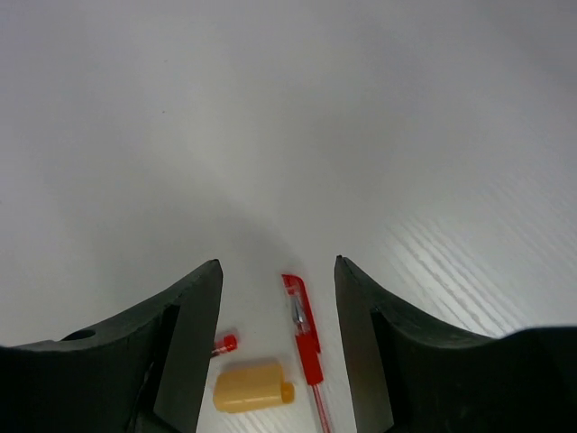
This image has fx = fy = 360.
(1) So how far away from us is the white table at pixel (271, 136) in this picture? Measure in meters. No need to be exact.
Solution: 0.23m
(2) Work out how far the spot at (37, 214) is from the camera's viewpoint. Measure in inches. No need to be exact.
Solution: 9in
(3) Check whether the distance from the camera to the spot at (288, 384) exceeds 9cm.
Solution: yes
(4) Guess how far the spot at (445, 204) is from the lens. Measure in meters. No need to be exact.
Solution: 0.21m
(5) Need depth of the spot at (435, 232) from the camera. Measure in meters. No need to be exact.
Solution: 0.21m
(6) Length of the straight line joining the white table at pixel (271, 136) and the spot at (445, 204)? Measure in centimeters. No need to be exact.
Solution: 11cm
